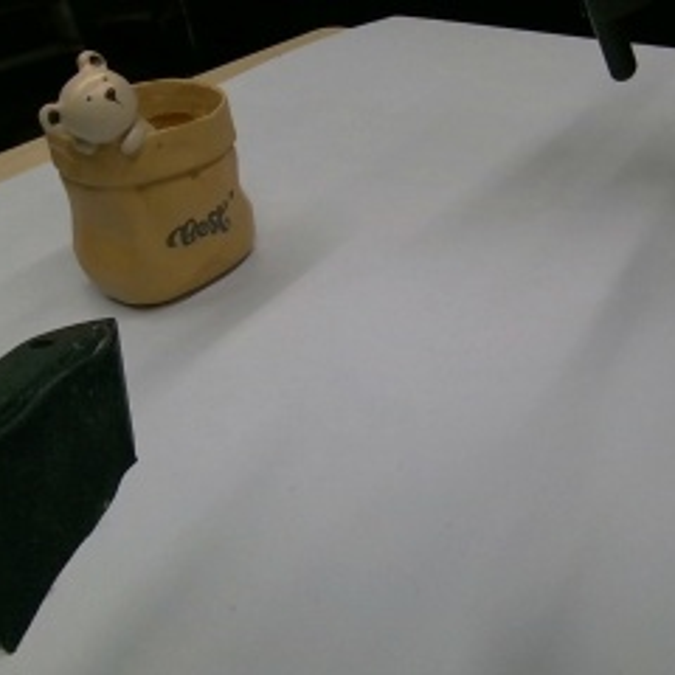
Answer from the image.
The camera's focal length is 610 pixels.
- How much is the width of the small tan sack-shaped holder? (in centimetres) Use a full sentence.
- Edge to edge, the small tan sack-shaped holder spans 7.0 cm.
- What is the depth value of the small tan sack-shaped holder? (in centimetres) Use a full sentence.
- The camera depth at the small tan sack-shaped holder is 24.3 cm.
